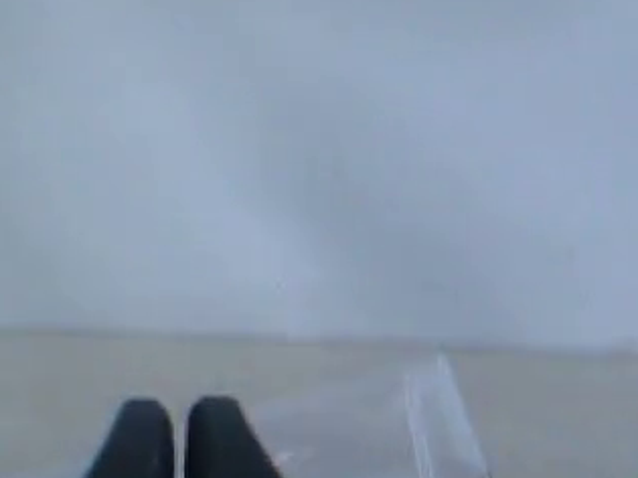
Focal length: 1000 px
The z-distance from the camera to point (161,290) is 76.6 cm.
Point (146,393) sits 76.3 cm from the camera.
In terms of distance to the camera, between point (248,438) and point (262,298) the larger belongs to point (262,298).
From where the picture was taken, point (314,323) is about 71.1 cm away.
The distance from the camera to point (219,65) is 61.6 cm.
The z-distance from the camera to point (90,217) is 75.2 cm.
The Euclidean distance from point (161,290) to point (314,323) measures 13.2 cm.
